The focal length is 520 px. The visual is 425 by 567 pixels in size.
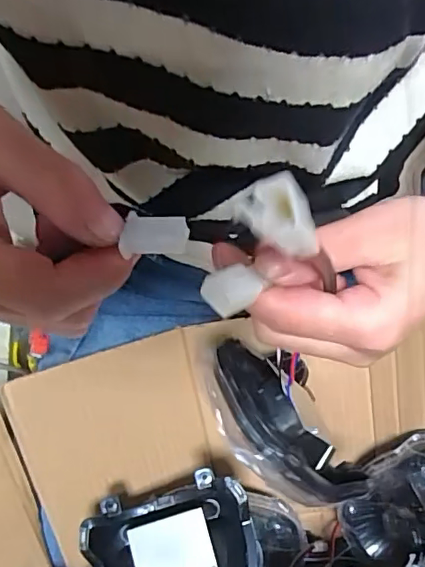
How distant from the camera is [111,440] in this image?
45.4cm

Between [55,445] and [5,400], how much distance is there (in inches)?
2.20

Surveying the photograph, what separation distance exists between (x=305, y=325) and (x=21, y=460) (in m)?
0.311

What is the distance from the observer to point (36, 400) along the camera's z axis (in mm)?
421

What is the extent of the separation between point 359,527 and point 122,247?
0.386 meters

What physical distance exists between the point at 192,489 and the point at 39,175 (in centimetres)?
32.8

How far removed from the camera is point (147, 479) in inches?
18.31

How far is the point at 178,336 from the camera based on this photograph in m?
0.470

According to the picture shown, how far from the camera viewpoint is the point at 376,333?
0.619 ft

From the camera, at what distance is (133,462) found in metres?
0.460

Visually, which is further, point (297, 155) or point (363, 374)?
point (363, 374)

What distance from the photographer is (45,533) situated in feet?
1.380

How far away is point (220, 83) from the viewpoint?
23.7 cm

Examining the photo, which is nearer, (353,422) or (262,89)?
(262,89)

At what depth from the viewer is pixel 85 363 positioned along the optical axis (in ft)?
1.459

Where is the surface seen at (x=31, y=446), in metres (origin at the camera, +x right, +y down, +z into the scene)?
(-0.146, 0.133, 0.415)

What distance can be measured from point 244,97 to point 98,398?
0.982 ft

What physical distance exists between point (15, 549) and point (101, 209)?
13.76 inches

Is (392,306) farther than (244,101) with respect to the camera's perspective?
No

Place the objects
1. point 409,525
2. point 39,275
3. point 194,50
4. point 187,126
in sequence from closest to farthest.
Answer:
point 39,275 → point 194,50 → point 187,126 → point 409,525

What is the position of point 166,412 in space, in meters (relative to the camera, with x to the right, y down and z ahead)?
(-0.043, 0.123, 0.475)

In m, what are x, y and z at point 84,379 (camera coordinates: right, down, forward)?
(-0.108, 0.085, 0.445)

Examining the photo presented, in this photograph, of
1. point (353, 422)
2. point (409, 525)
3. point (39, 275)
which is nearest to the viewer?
point (39, 275)
